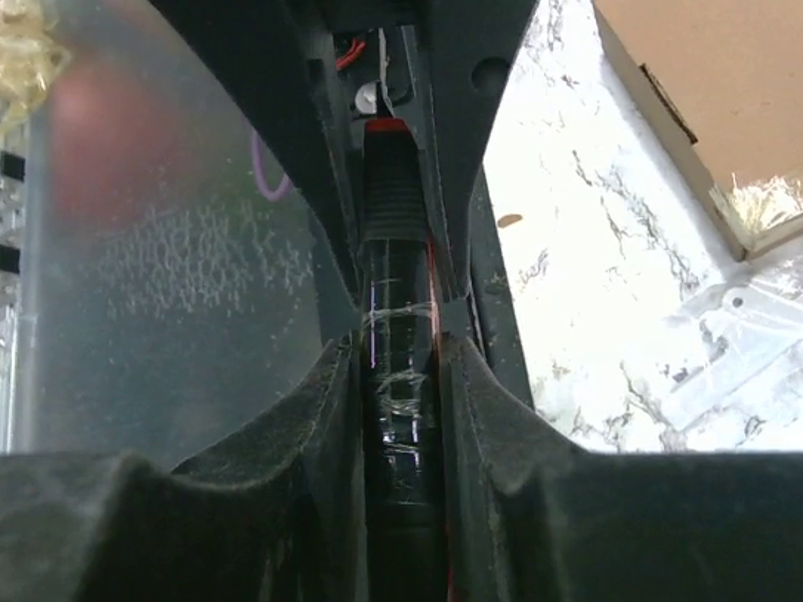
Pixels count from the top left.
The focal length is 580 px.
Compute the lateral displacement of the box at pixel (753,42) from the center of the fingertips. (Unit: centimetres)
right 18.1 centimetres
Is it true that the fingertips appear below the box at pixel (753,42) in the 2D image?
yes
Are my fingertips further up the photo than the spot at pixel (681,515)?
yes
